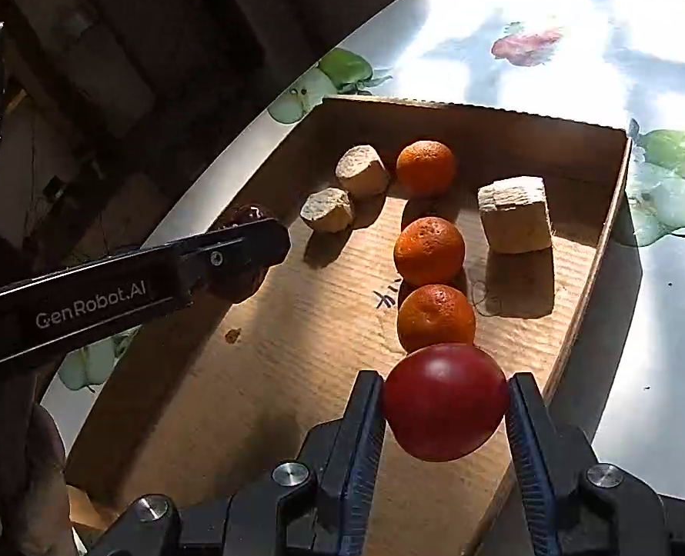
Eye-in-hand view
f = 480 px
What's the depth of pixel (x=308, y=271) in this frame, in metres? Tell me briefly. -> Pixel (x=308, y=271) sits 0.266 metres from the camera.
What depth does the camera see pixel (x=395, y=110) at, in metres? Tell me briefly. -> Pixel (x=395, y=110) is at a depth of 0.266 metres.
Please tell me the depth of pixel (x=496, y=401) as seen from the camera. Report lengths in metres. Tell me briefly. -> The z-distance from the camera to pixel (x=496, y=401) is 0.108 metres.
